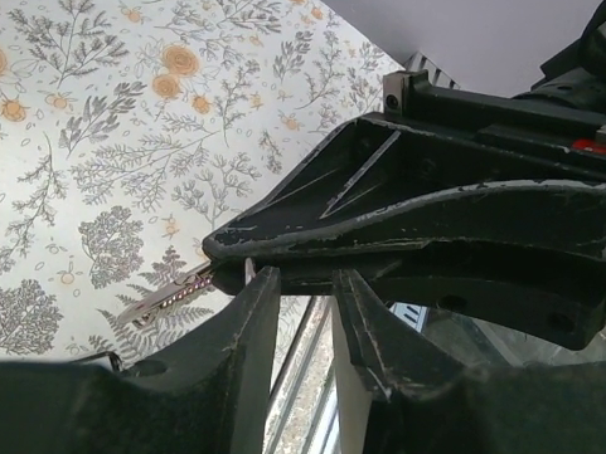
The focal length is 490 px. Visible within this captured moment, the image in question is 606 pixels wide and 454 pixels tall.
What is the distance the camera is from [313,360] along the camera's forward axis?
47.1 centimetres

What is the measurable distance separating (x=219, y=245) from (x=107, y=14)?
1.467ft

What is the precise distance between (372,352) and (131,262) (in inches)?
14.75

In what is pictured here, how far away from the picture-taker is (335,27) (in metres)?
0.672

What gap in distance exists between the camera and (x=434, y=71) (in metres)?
0.749

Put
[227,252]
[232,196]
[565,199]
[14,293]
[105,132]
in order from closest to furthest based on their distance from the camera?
[565,199], [227,252], [14,293], [105,132], [232,196]

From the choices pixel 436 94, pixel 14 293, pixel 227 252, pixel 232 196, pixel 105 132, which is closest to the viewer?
pixel 227 252

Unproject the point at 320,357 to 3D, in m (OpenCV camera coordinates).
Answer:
(0.017, 0.126, 0.476)

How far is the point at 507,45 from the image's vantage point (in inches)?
27.31

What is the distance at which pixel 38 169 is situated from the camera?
0.413 metres

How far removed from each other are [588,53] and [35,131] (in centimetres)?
41.6

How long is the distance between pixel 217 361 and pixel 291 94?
1.761 ft

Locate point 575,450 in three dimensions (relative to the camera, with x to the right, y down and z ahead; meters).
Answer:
(0.017, 0.014, 0.030)

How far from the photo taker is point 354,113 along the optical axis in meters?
0.625

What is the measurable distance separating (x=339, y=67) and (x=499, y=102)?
509mm

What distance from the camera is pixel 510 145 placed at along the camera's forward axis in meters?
0.146

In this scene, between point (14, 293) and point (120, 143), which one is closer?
point (14, 293)

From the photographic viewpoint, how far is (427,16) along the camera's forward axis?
0.697 metres

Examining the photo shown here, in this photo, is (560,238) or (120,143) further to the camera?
(120,143)

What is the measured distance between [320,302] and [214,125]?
0.215 metres

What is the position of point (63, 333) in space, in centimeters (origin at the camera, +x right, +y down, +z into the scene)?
(-18.3, 8.2, 37.8)

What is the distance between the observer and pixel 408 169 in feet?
0.555
